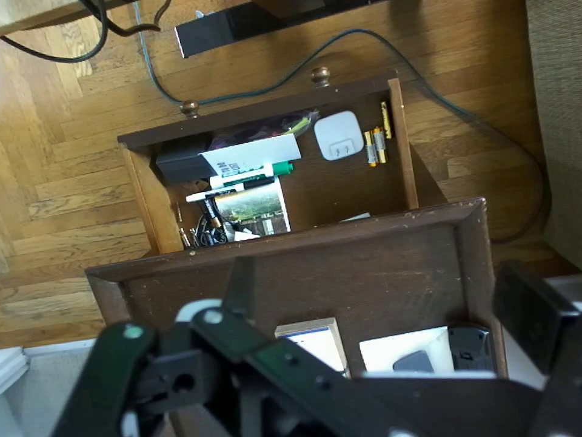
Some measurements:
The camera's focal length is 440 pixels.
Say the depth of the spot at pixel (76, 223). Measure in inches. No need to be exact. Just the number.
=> 54
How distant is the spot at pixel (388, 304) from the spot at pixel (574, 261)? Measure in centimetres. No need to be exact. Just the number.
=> 76
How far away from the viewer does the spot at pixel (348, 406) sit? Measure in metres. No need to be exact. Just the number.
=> 0.08
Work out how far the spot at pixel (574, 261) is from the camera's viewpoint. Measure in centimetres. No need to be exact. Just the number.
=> 107
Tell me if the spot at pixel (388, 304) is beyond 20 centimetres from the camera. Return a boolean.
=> True
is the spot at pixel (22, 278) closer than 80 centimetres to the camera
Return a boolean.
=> False
